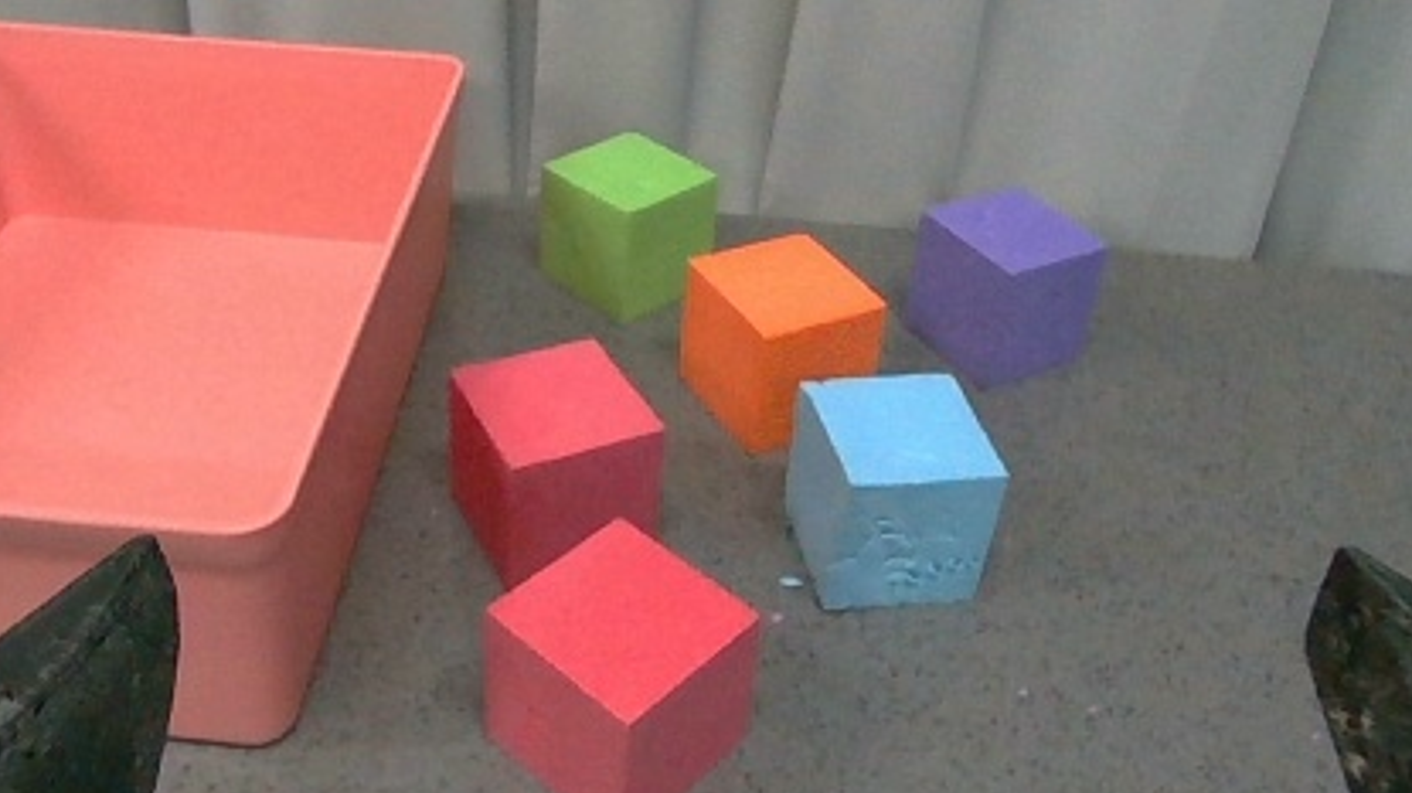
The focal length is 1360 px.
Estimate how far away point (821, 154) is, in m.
0.70
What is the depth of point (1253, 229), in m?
0.71
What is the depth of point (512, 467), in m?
0.45
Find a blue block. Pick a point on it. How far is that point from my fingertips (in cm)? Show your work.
Where the fingertips would meet: pixel (726, 629), depth ~ 10.2 cm
Blue block: pixel (899, 478), depth ~ 45.9 cm
Forward = object depth - fingertip depth = 45.9 - 10.2 = 35.7 cm
Right of the fingertips ~ 9.0 cm
Down from the fingertips ~ 2.4 cm
Distance = sqrt(forward**2 + right**2 + down**2) = sqrt(35.7**2 + 9.0**2 + 2.4**2) = 36.9 cm
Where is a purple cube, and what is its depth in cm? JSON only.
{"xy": [1005, 273], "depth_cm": 57.8}
